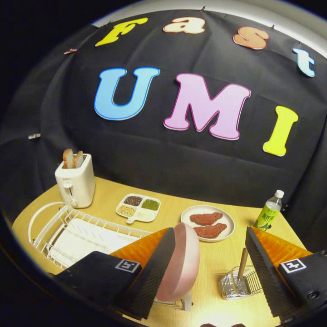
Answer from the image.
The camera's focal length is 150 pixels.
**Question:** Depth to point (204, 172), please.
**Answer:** 65.4 cm

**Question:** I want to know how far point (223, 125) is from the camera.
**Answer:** 58.0 cm

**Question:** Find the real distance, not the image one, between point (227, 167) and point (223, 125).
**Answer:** 22.2 cm

